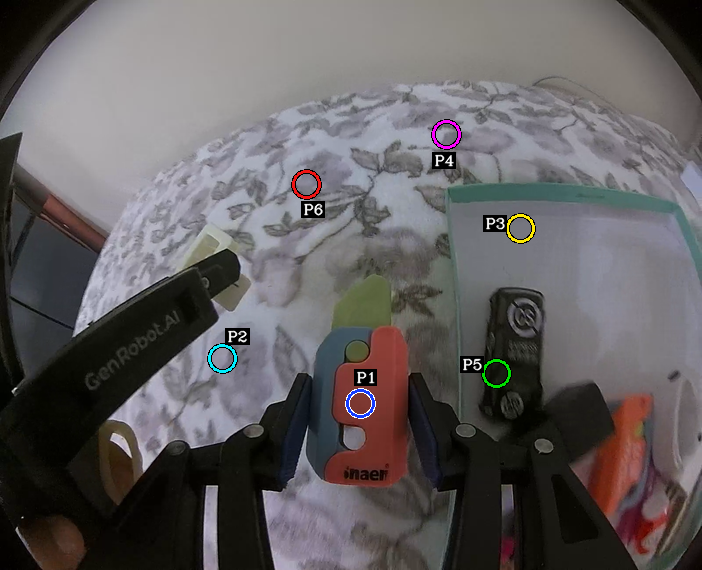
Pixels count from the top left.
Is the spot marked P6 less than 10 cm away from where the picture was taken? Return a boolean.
false
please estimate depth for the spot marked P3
about 15.6 cm
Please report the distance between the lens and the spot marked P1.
about 10.5 cm
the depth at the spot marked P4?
about 21.0 cm
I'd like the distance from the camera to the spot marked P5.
about 11.4 cm
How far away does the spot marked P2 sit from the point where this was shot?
about 20.2 cm
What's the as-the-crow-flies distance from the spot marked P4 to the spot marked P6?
about 14.7 cm
